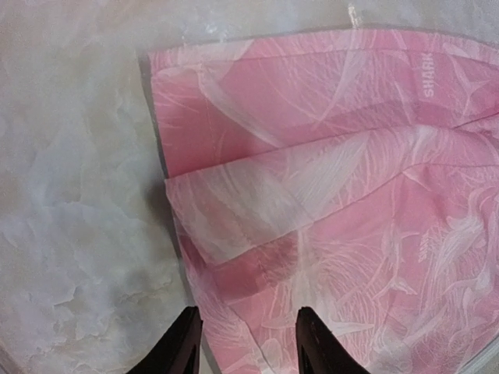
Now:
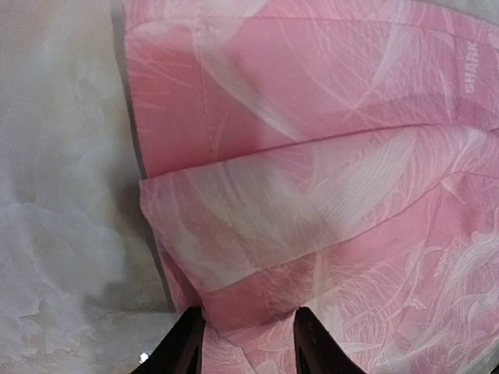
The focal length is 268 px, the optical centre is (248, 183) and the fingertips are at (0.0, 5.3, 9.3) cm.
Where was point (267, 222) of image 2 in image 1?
[256, 206]
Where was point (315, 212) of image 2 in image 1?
[292, 197]
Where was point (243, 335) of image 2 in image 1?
[247, 306]
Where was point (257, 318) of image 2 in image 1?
[256, 288]
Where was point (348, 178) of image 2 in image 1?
[313, 170]
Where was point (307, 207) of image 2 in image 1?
[285, 193]
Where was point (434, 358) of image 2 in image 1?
[434, 346]
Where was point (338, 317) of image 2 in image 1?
[330, 296]
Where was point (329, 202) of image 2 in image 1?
[302, 189]
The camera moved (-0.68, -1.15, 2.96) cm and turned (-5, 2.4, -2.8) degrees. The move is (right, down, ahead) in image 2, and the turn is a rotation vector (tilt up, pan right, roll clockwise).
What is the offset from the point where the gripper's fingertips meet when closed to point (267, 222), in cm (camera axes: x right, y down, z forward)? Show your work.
Same point in image 1: (256, 206)
Lens distortion: small
With the camera's turn undone = (256, 206) rotated by (5, -2.4, 2.8) degrees = (244, 183)
Parallax in y = 183 - 222 = -39 px
Pixels from centre = 183 - 183 = 0 px
Depth = (focal length · move down - pixels from centre · move ahead) / parallax = (268 · (-1.15) - 0 · 2.96) / (-39) = (-308.2 - 0) / (-39) = -308.2 / (-39) = 7.9 cm
Right of the camera = (x - centre x) · depth / focal length = (267 - 248) · 7.9 / 268 = 0.6 cm
Down from the camera = (y - centre y) · depth / focal length = (222 - 183) · 7.9 / 268 = 1.1 cm
Offset = (right, down, depth) - fingertips = (0.6, 1.1, 7.9) - (0.0, 5.3, 9.3) = (0.6, -4.2, -1.4) cm
Between the fingers? no
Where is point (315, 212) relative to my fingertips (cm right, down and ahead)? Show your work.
Same point in image 1: (292, 197)
Lens distortion: small
With the camera's turn undone = (292, 197) rotated by (5, -2.4, 2.8) degrees = (280, 175)
Parallax in y = 175 - 212 = -37 px
Pixels from centre = 175 - 183 = -8 px
Depth = (focal length · move down - pixels from centre · move ahead) / parallax = (268 · (-1.15) - (-8) · 2.96) / (-37) = (-308.2 - (-23.68)) / (-37) = -284.52 / (-37) = 7.7 cm
Right of the camera = (x - centre x) · depth / focal length = (315 - 248) · 7.7 / 268 = 1.9 cm
Down from the camera = (y - centre y) · depth / focal length = (212 - 183) · 7.7 / 268 = 0.8 cm
Offset = (right, down, depth) - fingertips = (1.9, 0.8, 7.7) - (0.0, 5.3, 9.3) = (1.9, -4.5, -1.6) cm
Between the fingers? no
